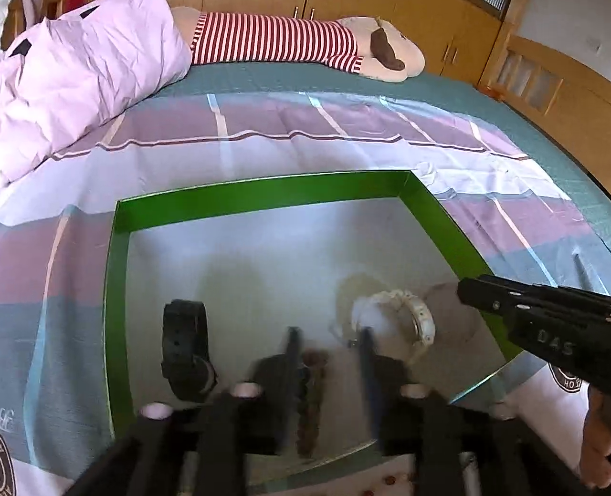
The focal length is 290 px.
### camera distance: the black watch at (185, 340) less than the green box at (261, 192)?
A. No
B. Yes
B

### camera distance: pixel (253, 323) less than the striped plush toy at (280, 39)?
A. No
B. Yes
B

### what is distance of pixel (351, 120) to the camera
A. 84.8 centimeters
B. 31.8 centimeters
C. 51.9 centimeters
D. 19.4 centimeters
C

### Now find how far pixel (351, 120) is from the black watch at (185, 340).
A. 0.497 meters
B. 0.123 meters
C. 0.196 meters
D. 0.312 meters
A

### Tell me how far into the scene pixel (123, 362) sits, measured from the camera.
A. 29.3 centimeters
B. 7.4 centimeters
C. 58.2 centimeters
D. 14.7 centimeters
D

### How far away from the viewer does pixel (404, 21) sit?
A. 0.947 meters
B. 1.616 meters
A

